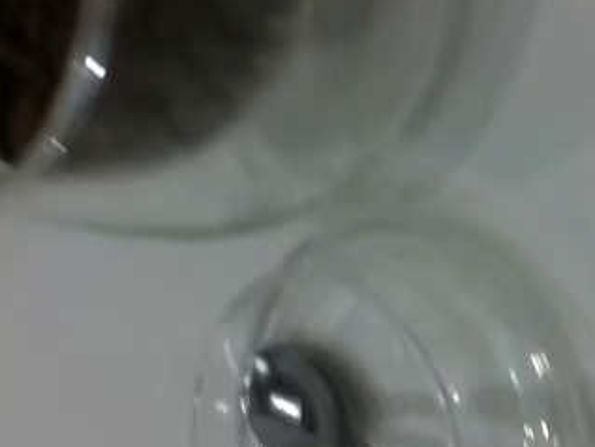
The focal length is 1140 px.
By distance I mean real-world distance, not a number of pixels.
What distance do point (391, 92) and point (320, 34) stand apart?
0.058ft

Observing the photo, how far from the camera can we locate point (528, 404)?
200mm

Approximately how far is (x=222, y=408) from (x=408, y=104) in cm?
9.1

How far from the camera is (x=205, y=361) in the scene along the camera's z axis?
27.3 cm

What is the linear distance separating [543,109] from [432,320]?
1.82 inches

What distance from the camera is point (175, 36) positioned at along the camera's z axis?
0.555 feet

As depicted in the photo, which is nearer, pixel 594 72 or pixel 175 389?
pixel 594 72

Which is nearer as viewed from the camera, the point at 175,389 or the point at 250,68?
the point at 250,68

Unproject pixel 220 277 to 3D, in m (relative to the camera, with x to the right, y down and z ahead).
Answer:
(-0.018, 0.013, 0.268)

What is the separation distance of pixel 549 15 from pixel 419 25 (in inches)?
1.05

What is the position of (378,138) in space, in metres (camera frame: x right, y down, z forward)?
(0.016, -0.017, 0.227)

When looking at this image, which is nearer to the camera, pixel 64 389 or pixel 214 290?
pixel 214 290

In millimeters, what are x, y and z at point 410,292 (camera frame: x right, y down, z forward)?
(22, 13, 222)

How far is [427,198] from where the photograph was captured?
0.717 ft

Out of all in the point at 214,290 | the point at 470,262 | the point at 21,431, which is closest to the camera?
the point at 470,262

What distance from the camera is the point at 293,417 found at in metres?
0.23

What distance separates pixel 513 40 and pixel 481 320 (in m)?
0.05

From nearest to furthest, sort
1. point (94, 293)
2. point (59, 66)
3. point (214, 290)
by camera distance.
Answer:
point (59, 66) → point (214, 290) → point (94, 293)

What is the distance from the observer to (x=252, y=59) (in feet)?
0.62

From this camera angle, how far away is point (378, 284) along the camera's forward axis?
0.23 metres

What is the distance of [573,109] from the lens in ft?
0.64

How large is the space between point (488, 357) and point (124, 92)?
0.275 ft

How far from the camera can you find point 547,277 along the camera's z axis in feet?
0.65
